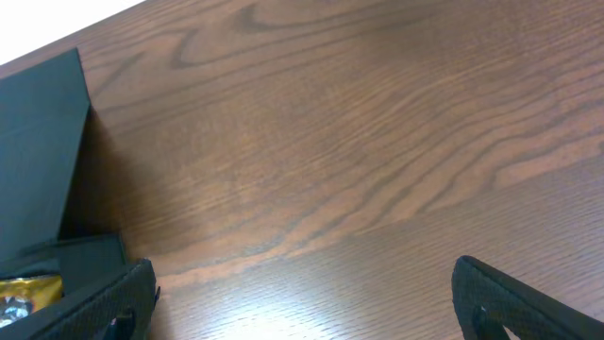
<question>In the eye-in-hand camera, how far vertically is the yellow packet from the gripper's approach line? No need to be exact.</question>
<answer>8 inches down relative to the gripper axis.</answer>
<question>Identify whether the yellow packet is left or right of the gripper in the image.</question>
<answer>Left for the yellow packet.</answer>
<question>Approach-axis distance from fingertips to the yellow packet, please. No need to be exact.</question>
<answer>Roughly 7 inches ahead of the tips.</answer>
